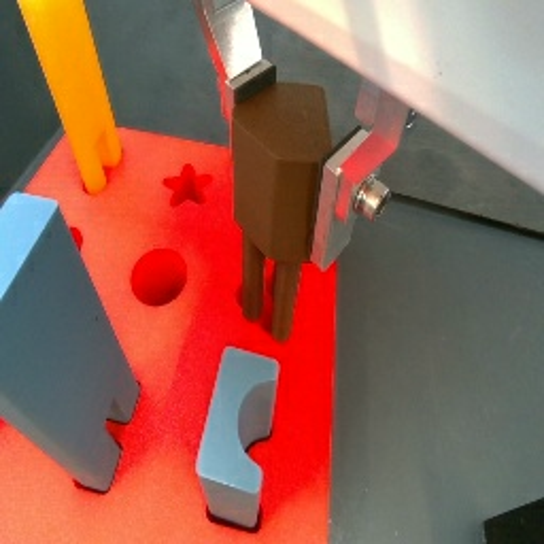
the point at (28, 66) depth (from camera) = 32 cm
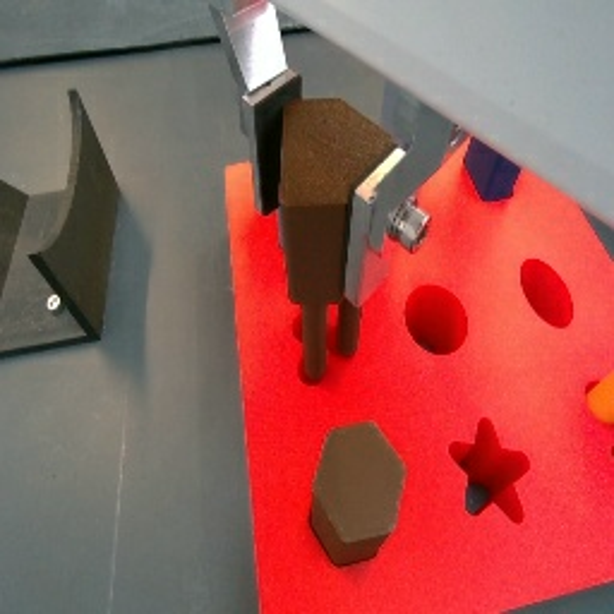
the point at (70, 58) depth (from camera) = 43 cm
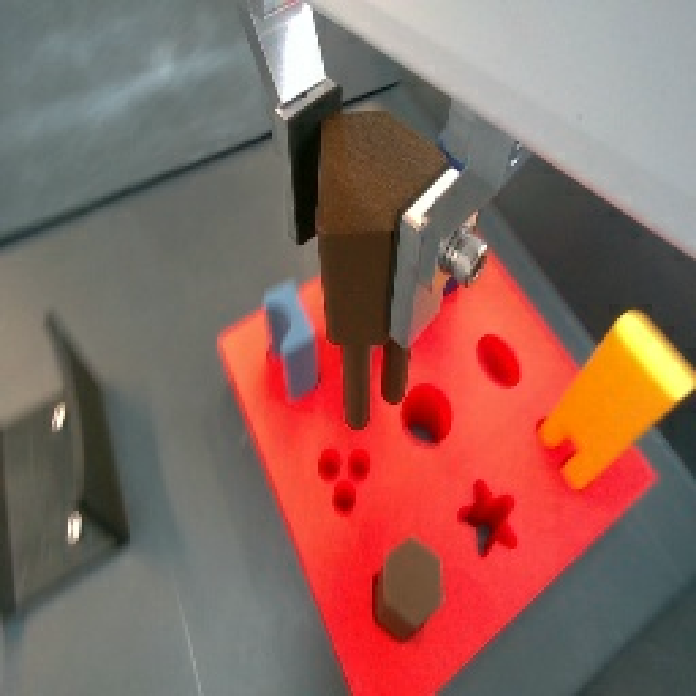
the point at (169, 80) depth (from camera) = 46 cm
